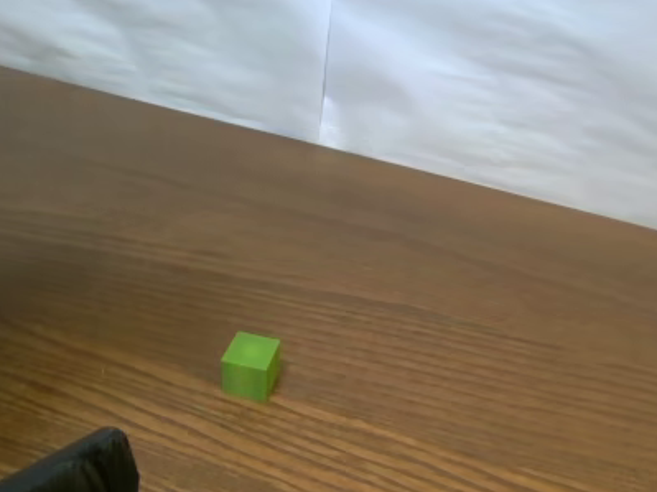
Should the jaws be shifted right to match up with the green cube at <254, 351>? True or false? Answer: false
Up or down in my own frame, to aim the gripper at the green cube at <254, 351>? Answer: down
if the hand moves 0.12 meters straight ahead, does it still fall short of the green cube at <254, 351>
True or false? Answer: true
